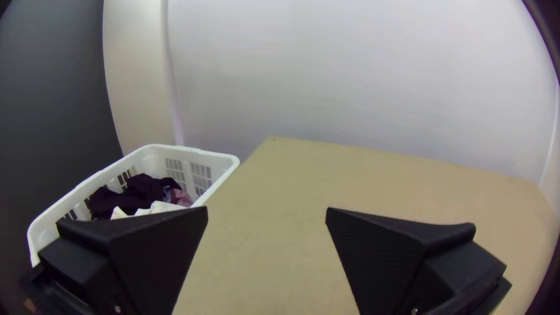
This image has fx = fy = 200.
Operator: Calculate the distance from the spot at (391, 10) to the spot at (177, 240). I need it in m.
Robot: 0.651 meters
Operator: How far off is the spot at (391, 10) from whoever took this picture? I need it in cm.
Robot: 35.3 centimeters
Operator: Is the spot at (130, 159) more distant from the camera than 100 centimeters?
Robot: no
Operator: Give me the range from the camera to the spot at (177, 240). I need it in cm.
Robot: 7.2 centimeters
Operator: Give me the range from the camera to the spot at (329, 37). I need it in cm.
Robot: 46.1 centimeters
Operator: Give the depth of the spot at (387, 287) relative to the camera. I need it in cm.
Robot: 5.2 centimeters
